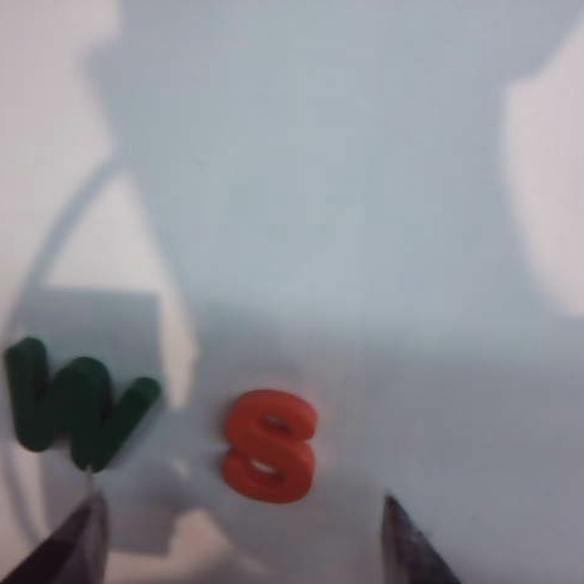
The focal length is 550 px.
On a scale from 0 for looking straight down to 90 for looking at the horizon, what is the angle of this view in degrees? About 15°
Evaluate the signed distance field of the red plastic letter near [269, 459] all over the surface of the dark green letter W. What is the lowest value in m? About 0.016 m
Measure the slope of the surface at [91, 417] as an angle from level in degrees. About 4°
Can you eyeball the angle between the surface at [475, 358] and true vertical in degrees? About 90°
